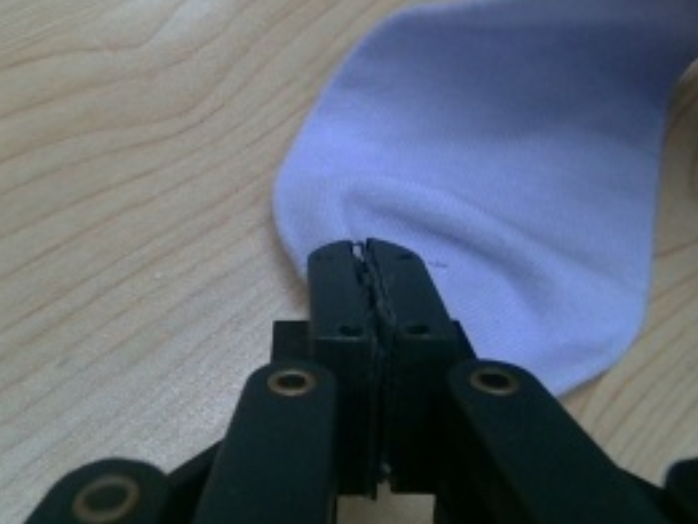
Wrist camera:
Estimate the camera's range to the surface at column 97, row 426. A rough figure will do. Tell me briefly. Estimated at 10 cm.
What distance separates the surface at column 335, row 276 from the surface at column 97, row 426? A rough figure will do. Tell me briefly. About 5 cm apart.
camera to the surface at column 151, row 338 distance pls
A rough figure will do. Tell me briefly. Somewhere near 11 cm.
